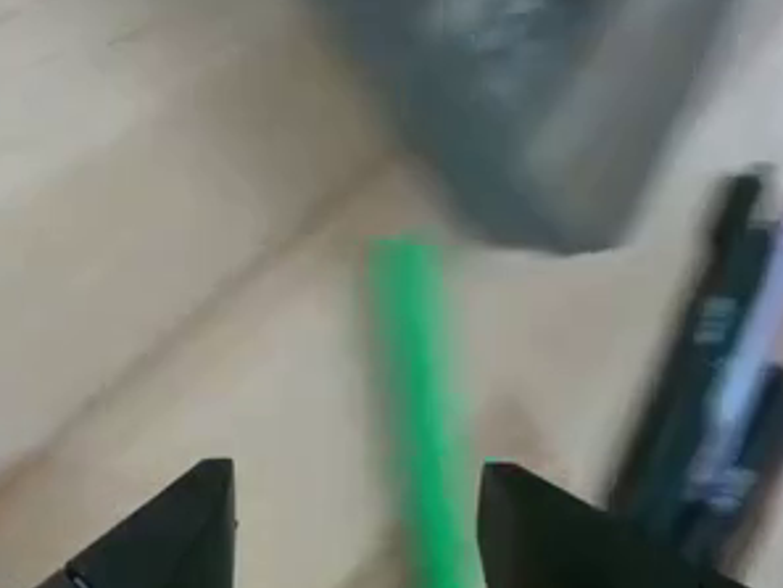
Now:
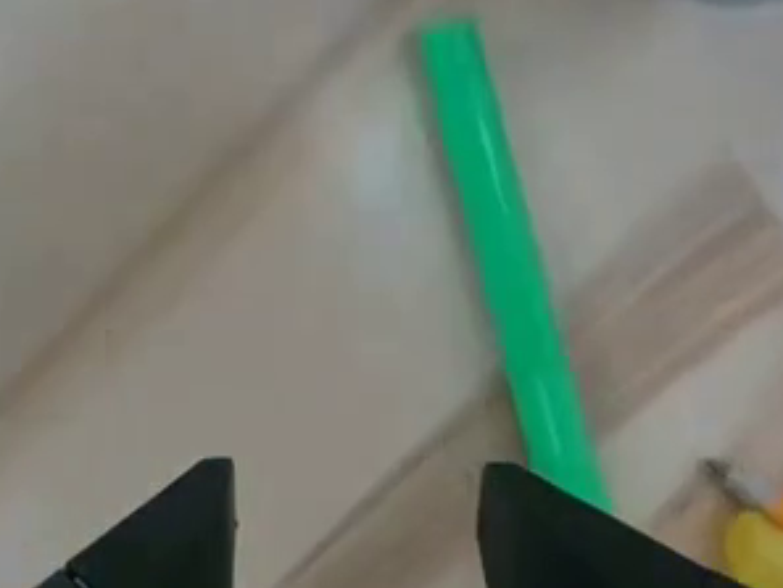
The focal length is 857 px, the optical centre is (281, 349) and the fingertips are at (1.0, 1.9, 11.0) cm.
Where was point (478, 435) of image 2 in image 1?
[385, 579]
